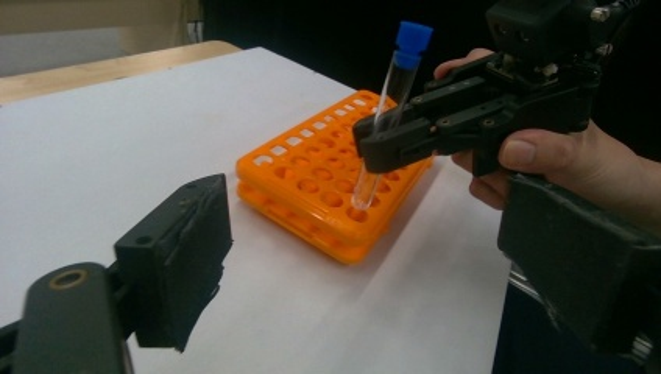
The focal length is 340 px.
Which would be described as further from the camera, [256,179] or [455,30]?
[455,30]

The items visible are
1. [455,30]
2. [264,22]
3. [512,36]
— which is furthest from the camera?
[264,22]

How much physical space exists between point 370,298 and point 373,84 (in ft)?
3.462

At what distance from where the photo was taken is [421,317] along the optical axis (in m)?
0.254

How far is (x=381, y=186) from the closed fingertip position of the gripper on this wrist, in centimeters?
18.6

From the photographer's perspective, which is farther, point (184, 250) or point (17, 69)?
point (17, 69)

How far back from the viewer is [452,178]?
412mm

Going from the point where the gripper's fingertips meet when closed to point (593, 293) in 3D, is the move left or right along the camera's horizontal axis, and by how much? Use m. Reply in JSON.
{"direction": "right", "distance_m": 0.044}

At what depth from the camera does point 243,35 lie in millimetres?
1408

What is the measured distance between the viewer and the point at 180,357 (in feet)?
0.647

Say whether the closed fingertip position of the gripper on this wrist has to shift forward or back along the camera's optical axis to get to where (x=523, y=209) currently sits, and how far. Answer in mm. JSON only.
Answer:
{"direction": "back", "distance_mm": 23}

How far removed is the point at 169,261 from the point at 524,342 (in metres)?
0.277

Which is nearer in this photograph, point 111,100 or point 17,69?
point 111,100

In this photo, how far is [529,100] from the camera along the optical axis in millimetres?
182

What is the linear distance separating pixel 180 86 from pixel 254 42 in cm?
109.7

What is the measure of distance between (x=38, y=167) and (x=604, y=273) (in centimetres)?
37.5

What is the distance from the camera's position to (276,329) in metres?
0.223

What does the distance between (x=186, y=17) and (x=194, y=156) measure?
1.664m

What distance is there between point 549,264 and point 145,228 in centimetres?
9.3

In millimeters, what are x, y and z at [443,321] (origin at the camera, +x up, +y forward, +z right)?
(-102, 254, 85)

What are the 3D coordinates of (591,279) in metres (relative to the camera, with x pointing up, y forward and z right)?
(-0.019, 0.069, 0.054)

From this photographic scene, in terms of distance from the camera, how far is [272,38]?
1403 mm

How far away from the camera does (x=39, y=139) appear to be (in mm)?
312

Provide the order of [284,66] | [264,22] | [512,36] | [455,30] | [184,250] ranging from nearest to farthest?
[184,250] < [512,36] < [284,66] < [455,30] < [264,22]

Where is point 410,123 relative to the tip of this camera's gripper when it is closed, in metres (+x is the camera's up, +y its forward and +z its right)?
(0.038, 0.081, 0.036)

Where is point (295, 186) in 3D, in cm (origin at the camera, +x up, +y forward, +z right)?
(0.1, 26.3, -2.7)

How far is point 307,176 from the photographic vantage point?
275 millimetres
